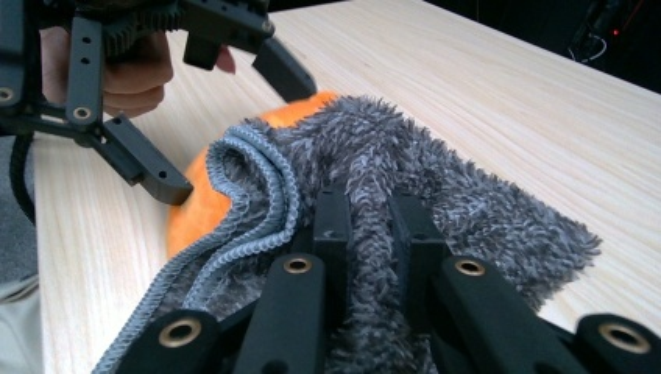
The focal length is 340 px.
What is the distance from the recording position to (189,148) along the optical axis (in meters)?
0.29

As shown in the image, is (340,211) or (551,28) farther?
(551,28)

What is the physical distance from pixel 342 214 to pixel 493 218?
0.147ft

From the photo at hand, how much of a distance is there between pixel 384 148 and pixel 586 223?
23.0 cm

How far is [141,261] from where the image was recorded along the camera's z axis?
0.21 metres

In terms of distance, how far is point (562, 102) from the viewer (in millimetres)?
371

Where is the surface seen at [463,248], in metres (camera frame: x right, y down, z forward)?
(0.037, 0.017, 0.093)

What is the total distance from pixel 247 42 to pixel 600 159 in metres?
0.31

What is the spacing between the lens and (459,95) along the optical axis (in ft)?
1.22

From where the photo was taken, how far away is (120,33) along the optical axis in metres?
0.15

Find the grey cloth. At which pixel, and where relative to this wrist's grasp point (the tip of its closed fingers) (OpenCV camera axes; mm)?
(406,178), offset (12, -9, -18)

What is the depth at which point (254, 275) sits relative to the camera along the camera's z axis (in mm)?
90

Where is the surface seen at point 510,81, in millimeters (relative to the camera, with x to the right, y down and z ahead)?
(215, -125, 402)

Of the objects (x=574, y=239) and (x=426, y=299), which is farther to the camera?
(x=574, y=239)

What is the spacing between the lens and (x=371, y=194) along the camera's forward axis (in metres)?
0.09

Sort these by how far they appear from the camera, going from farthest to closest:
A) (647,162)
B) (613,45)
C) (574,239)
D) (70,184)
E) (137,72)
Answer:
(613,45)
(647,162)
(70,184)
(137,72)
(574,239)

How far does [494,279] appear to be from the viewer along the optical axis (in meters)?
0.06

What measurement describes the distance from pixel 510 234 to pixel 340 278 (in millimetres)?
52
